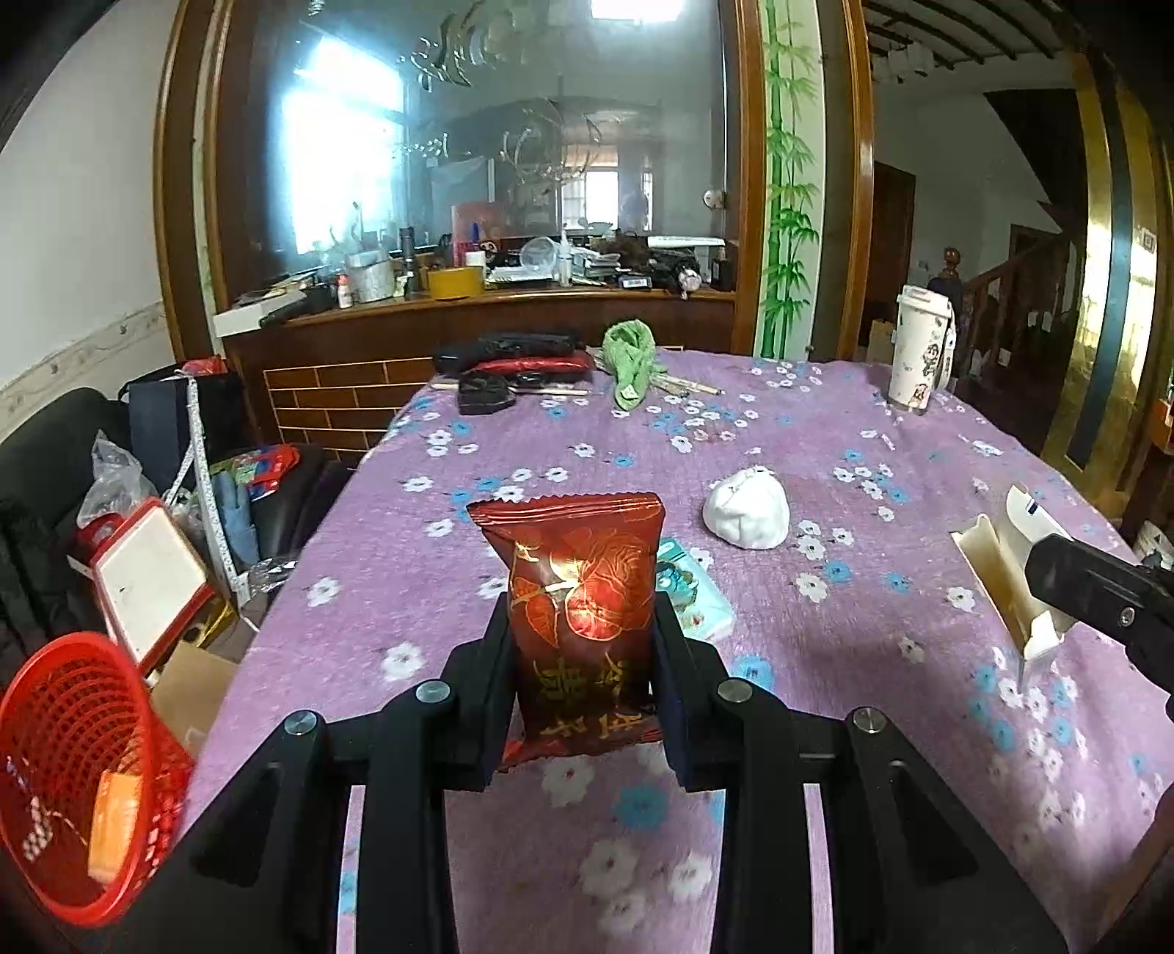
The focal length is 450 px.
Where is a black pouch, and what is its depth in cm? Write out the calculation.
Position in the image: (485, 393)
Opposite edges: (457, 394), (513, 394)
Apparent size = 513 - 457 = 56 px
True size ≈ 6.6 cm
Depth = focal length · true size / apparent size = 450 · 6.6 / 56 = 53.0 cm
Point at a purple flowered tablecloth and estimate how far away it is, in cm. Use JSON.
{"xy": [844, 456], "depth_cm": 42.3}
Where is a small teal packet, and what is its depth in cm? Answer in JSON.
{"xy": [694, 588], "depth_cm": 25.2}
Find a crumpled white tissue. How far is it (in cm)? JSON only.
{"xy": [747, 508], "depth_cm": 28.4}
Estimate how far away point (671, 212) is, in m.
0.84
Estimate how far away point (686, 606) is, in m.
0.24
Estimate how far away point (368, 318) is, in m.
0.79
